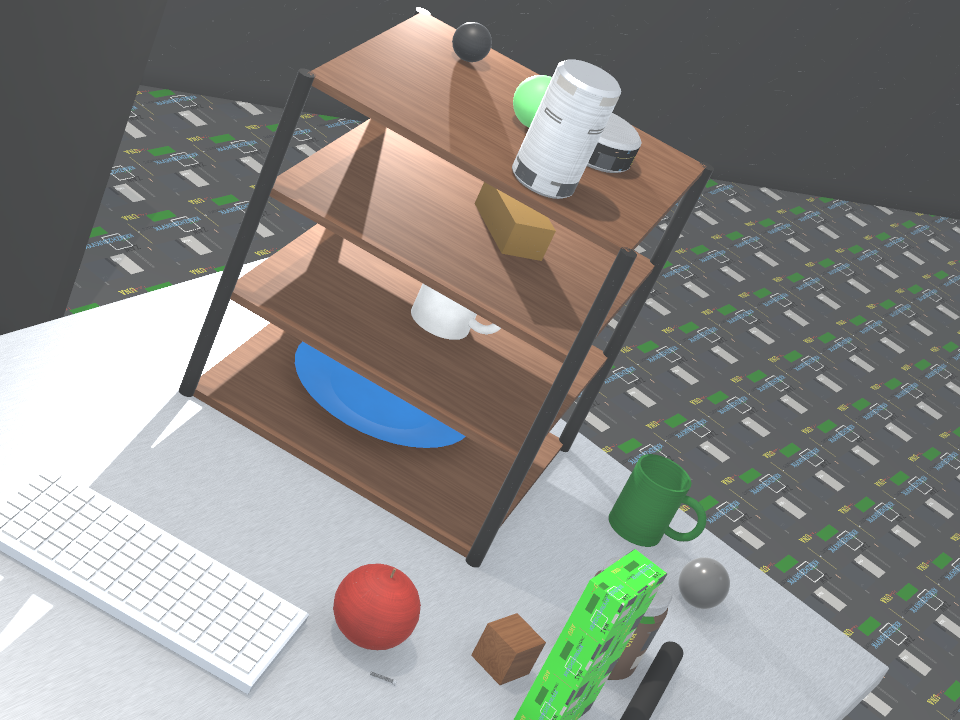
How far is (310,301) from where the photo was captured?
6.591 ft

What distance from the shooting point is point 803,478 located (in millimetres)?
4190

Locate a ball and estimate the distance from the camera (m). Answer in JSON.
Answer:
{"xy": [704, 583], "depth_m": 2.037}

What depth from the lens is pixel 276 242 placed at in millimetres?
4144

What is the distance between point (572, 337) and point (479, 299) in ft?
0.33

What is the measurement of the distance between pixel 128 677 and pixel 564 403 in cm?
61.0

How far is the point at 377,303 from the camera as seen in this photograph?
2.06 meters

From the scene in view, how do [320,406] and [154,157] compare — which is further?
[154,157]

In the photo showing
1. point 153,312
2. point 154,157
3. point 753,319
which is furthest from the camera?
point 753,319

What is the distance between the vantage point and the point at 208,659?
5.515ft

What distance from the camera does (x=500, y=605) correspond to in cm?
193.7

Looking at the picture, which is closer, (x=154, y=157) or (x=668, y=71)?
(x=154, y=157)

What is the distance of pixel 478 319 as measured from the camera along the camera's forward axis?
6.956 feet

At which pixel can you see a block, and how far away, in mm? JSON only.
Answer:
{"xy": [514, 224], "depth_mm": 1962}

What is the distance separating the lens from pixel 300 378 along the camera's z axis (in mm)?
2094

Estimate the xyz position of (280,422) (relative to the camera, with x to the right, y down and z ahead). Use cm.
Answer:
(-21.7, 6.8, 203.7)

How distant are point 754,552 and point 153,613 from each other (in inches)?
91.68

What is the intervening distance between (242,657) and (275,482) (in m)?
0.30

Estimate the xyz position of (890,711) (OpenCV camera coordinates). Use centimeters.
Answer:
(78.5, 67.2, 357.4)
